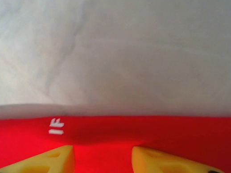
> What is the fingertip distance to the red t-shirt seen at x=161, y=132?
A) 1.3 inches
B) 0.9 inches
A) 1.3 inches
